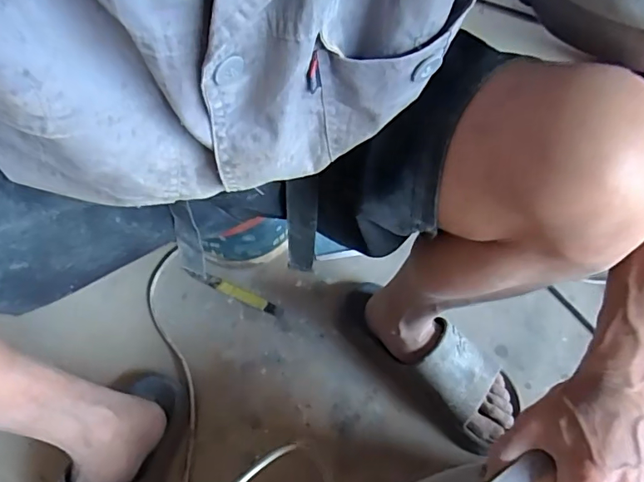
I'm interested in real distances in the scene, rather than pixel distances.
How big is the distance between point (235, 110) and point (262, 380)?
468mm

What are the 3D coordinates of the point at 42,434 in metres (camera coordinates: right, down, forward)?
(-0.278, 0.192, 0.485)

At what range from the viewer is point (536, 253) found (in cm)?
30.8

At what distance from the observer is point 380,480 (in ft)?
1.94

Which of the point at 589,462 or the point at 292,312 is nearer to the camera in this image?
the point at 589,462

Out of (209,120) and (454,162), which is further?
(454,162)

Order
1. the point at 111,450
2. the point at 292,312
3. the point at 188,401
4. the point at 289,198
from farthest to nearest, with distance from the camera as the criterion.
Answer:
the point at 292,312 > the point at 188,401 > the point at 111,450 > the point at 289,198

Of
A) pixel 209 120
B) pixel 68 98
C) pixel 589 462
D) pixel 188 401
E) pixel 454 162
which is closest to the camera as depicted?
pixel 68 98

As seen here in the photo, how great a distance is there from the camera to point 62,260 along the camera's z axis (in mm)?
463

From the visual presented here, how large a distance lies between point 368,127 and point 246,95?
2.99 inches

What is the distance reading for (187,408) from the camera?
2.064 feet

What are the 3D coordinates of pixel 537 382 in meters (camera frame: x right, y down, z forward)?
(0.289, 0.190, 0.652)

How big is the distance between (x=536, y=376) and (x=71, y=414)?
567 millimetres

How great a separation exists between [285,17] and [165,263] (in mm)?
582

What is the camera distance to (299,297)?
0.73m

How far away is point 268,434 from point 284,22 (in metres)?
0.52

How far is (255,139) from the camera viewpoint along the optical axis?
28.5cm

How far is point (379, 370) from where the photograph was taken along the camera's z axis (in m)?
0.66

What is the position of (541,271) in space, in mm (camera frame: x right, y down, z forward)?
(147, 20, 328)

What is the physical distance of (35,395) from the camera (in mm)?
470

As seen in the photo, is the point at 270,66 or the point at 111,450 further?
the point at 111,450

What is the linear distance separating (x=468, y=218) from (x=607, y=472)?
20.5cm

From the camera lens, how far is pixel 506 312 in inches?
28.28
